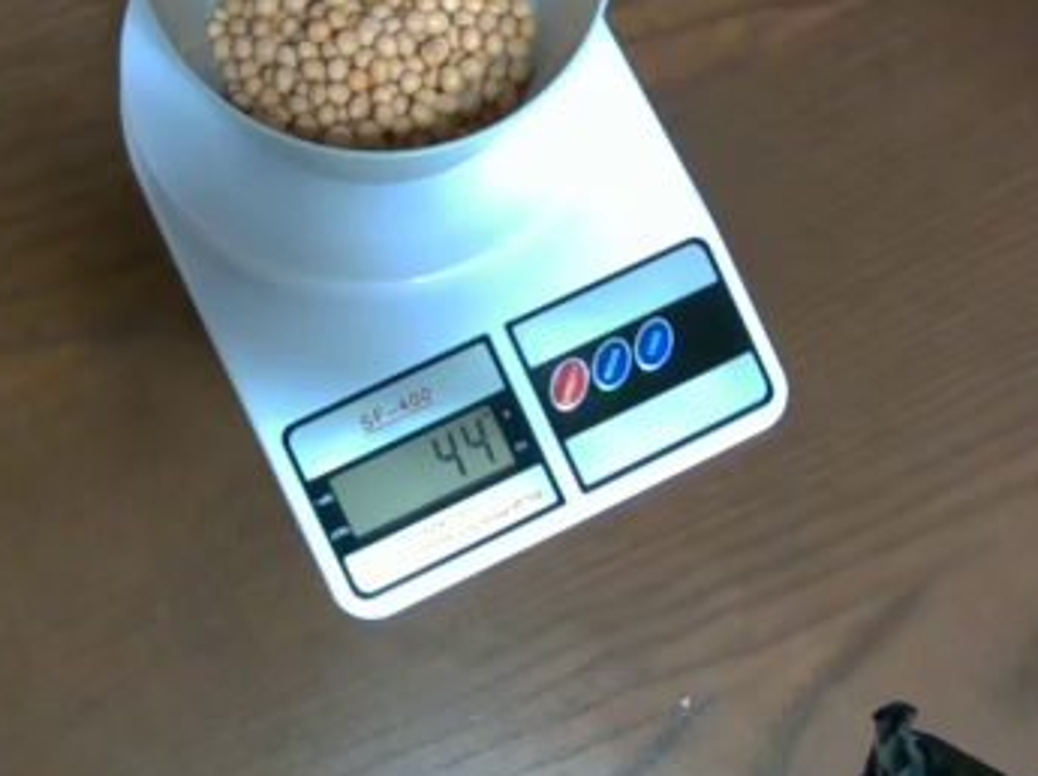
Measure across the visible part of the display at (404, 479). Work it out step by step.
Actual span ≈ 5.1 cm
Edge pixels: (344, 508), (502, 434)
Span in pixels = √((502 - 344)² + (508 - 434)²) = 174 px
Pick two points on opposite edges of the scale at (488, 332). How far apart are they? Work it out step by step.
Actual span ≈ 15.0 cm
Edge pixels: (208, 329), (654, 118)
Span in pixels = √((654 - 208)² + (329 - 118)²) = 493 px
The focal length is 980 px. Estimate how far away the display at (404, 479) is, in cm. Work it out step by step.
Distance from the camera = focal length × actual span / span in pixels = 980 × 5.1 / 174 = 28.7 cm
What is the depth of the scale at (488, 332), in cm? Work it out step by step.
Distance from the camera = focal length × actual span / span in pixels = 980 × 15.0 / 493 = 29.8 cm
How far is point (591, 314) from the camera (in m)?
0.29
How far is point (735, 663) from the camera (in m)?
0.30
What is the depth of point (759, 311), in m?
0.32
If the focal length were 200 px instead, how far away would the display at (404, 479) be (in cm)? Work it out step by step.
Distance from the camera = focal length × actual span / span in pixels = 200 × 5.1 / 174 = 5.9 cm
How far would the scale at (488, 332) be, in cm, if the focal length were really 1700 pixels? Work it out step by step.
Distance from the camera = focal length × actual span / span in pixels = 1700 × 15.0 / 493 = 51.7 cm
